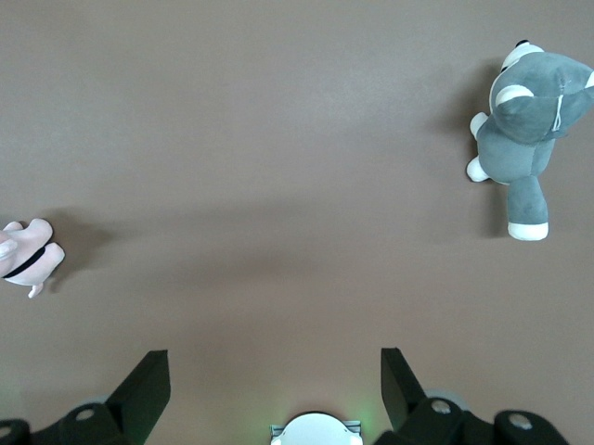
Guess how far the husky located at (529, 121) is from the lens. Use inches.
18.0 inches or so.

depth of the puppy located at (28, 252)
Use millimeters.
605 millimeters or so.

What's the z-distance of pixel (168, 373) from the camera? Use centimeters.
Around 15.1 centimeters.

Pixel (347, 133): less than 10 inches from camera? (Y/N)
N

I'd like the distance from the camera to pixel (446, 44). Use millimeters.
Somewhere near 570 millimeters.

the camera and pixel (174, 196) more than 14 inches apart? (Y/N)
Y

